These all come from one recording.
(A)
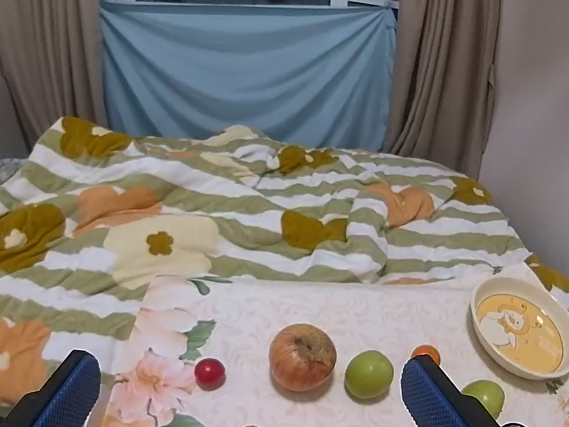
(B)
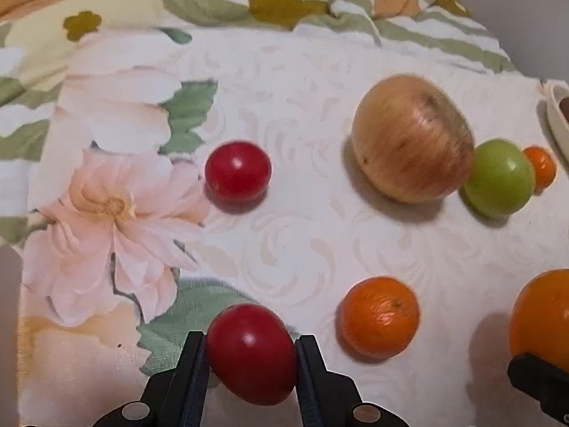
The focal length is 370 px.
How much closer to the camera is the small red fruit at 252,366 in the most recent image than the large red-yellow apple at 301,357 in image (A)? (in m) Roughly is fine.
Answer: 0.25
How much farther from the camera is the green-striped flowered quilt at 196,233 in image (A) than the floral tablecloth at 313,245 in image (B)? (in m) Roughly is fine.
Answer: 0.70
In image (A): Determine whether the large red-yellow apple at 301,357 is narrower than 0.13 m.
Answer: Yep
